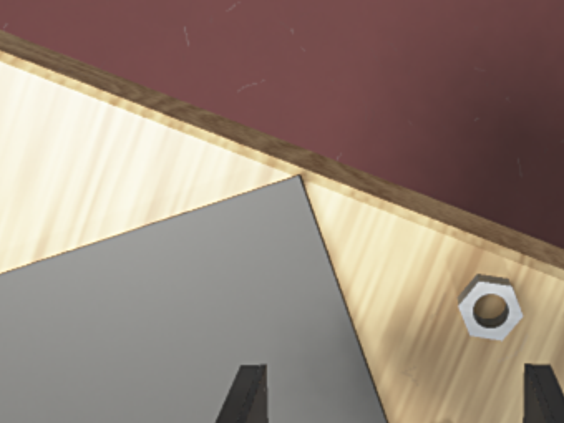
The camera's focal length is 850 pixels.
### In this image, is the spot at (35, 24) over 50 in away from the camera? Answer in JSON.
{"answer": false}

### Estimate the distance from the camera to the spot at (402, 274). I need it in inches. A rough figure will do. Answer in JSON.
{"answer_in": 8}

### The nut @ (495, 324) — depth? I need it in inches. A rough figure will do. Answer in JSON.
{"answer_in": 8}

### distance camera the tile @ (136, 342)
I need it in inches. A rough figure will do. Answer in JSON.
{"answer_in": 8}

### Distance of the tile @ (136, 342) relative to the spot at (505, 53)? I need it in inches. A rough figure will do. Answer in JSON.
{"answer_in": 28}

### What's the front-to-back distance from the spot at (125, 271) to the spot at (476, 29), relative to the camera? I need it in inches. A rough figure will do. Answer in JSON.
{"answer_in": 26}

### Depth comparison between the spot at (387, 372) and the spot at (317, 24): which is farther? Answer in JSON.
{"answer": "spot at (317, 24)"}

